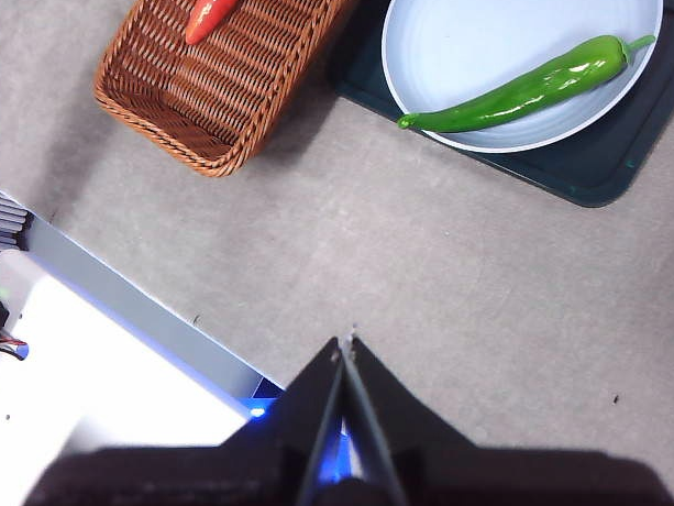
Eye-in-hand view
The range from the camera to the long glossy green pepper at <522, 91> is 36 cm.
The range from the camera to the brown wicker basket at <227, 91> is 47 cm.
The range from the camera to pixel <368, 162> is 43 cm.
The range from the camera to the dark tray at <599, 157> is 36 cm.
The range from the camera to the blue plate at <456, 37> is 41 cm.
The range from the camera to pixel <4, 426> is 55 cm.
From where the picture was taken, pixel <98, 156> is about 54 cm away.
